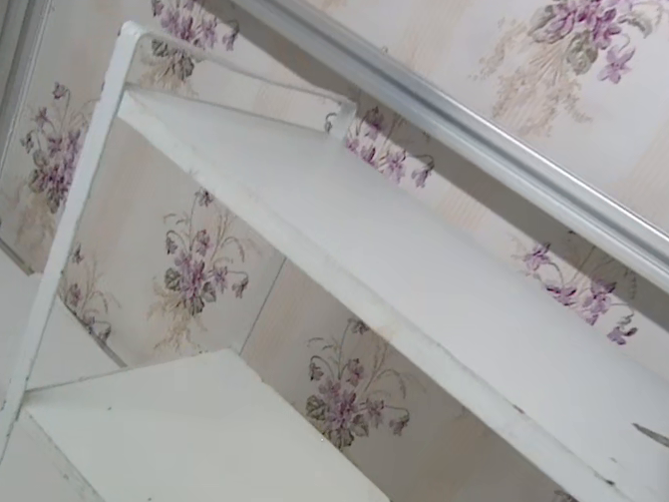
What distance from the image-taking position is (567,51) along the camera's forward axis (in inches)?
22.25

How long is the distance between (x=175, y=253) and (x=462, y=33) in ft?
1.150

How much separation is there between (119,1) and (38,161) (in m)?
0.200

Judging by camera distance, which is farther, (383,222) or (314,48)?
(314,48)

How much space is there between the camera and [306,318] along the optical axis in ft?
2.206

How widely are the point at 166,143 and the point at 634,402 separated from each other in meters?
0.237

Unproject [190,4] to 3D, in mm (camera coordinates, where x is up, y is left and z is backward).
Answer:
(221, 146, -710)

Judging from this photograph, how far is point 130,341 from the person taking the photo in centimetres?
76.6

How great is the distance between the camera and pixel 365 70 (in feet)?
1.942

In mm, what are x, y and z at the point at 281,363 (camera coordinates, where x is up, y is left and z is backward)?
(-112, 56, -686)

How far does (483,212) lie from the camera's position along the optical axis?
59.3 cm

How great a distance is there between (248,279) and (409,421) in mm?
215

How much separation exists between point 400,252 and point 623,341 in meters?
0.311

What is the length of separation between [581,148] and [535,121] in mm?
41

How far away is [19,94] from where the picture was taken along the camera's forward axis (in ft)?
2.672

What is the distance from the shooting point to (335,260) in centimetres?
26.1

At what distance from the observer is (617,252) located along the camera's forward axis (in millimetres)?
502

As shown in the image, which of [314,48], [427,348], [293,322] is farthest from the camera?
[293,322]

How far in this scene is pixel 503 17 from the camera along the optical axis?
1.922 ft

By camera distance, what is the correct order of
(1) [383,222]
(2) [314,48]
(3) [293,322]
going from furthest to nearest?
(3) [293,322], (2) [314,48], (1) [383,222]

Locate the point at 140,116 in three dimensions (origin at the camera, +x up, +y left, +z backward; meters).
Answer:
(0.053, 0.086, -0.304)
